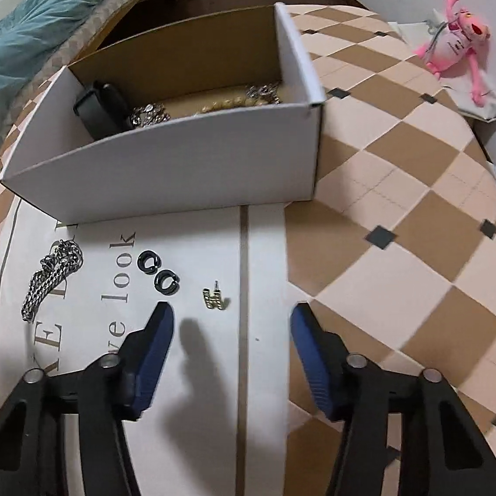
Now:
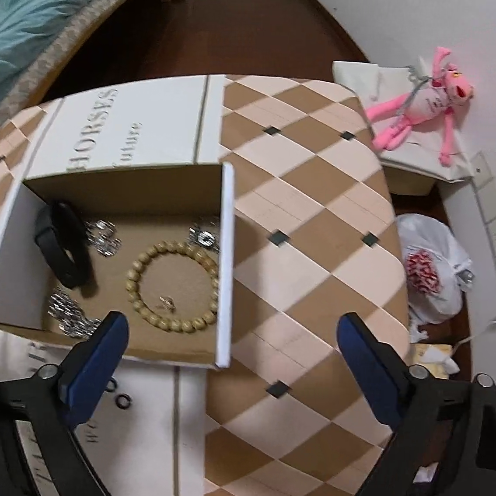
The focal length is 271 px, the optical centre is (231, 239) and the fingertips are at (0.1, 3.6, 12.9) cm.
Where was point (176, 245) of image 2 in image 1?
[231, 101]
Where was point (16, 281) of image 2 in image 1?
[46, 152]
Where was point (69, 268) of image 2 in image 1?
[111, 126]
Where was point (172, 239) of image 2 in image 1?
[226, 99]
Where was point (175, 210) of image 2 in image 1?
[226, 81]
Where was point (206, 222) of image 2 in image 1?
[262, 85]
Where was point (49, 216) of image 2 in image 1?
[91, 87]
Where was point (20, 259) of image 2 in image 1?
[55, 133]
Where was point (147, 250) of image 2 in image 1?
[200, 109]
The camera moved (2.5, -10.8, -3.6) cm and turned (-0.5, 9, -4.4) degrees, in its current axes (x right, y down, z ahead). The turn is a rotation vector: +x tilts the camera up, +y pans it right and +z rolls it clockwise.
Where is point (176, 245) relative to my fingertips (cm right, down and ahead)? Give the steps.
Same point in image 1: (231, 101)
Lens distortion: too large to triangulate
Depth ≈ 21.4 cm
Right of the camera = (x - centre x) × depth / focal length = (176 - 231) × 21.4 / 271 = -4.3 cm
Down from the camera = (y - centre y) × depth / focal length = (245 - 239) × 21.4 / 271 = 0.5 cm
Offset = (right, down, depth) - fingertips = (-4.3, 0.5, 21.4) - (0.1, 3.6, 12.9) = (-4.4, -3.1, 8.5) cm
Between the fingers? no
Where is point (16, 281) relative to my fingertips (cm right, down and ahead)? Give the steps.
Same point in image 1: (46, 152)
Lens distortion: too large to triangulate
Depth ≈ 16.7 cm
Right of the camera ≈ -17.5 cm
Down from the camera ≈ 3.4 cm
Offset = (right, down, depth) - fingertips = (-17.5, 3.4, 16.7) - (0.1, 3.6, 12.9) = (-17.6, -0.2, 3.8) cm
Between the fingers? no
